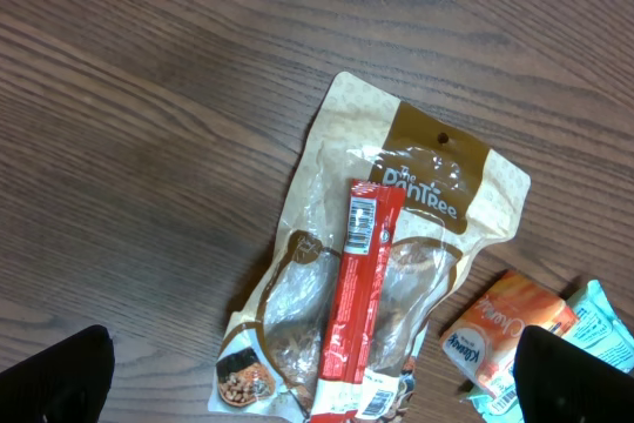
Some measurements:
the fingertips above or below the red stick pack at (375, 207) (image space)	below
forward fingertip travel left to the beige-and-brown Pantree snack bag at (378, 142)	6.1 inches
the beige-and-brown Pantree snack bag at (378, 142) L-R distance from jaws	right by 1.7 inches
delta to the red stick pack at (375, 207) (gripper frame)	right by 1.6 inches, then down by 0.9 inches, then forward by 5.1 inches
